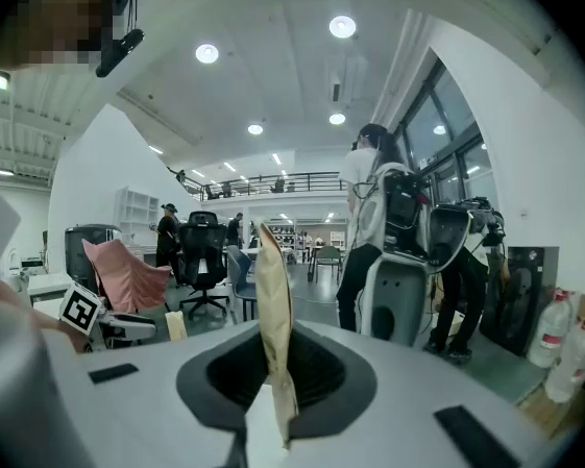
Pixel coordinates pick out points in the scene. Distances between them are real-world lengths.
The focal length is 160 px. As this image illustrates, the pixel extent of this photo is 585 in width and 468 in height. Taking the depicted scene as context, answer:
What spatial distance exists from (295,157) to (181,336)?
6895 millimetres

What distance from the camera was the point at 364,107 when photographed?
4.261 m

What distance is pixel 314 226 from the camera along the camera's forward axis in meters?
7.558

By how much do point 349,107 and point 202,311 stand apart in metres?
6.551

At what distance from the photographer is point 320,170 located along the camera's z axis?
599.1cm

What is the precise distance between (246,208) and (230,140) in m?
3.140

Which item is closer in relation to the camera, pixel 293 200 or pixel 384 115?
pixel 384 115

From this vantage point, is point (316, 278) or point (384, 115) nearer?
point (316, 278)

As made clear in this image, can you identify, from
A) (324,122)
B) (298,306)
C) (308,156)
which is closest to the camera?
(298,306)

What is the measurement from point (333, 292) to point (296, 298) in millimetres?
681

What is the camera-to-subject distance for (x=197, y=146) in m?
5.964

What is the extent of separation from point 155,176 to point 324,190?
16.958 feet

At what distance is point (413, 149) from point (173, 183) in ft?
21.018

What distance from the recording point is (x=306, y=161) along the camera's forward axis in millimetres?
6153

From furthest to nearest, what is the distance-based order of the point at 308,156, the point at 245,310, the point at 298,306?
the point at 308,156, the point at 298,306, the point at 245,310

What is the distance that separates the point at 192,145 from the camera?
5830mm

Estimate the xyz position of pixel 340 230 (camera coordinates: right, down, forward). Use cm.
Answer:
(227.8, -16.1, 736.5)

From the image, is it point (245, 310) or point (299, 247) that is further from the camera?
point (299, 247)

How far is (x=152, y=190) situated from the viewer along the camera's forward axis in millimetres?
2731

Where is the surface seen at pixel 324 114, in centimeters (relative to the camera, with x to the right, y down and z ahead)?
(119.1, -423.8, 484.9)

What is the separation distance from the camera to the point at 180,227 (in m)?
1.338

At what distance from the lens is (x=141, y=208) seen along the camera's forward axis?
95.33 inches

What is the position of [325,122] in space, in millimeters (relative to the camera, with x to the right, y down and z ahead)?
(1282, -4141, 5198)
